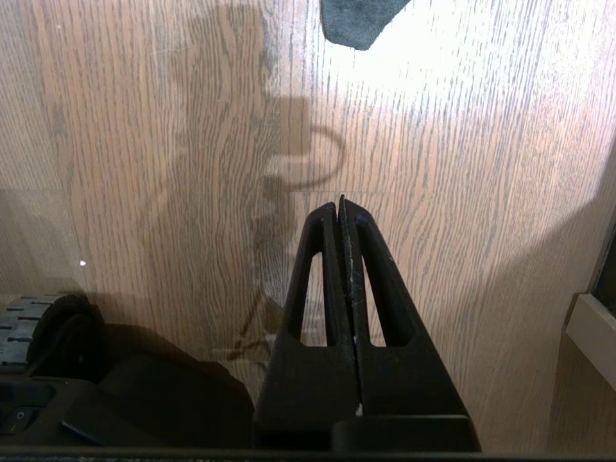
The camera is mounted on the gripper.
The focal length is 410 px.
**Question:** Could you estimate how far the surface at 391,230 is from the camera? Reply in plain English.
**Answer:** The range from the camera to the surface at 391,230 is 480 millimetres.

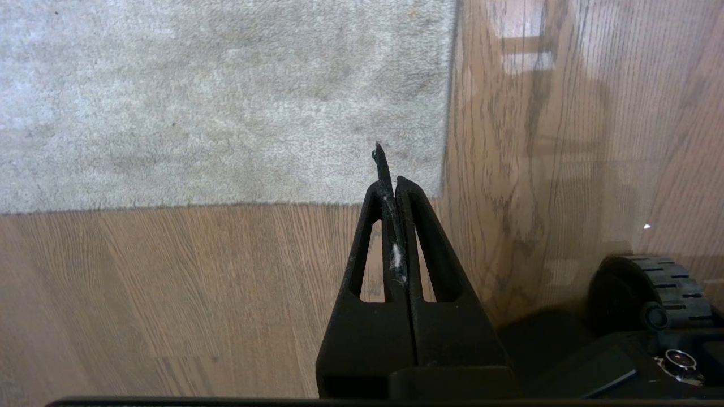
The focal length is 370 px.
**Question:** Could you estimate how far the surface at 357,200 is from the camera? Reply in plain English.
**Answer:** The range from the camera to the surface at 357,200 is 467 millimetres.

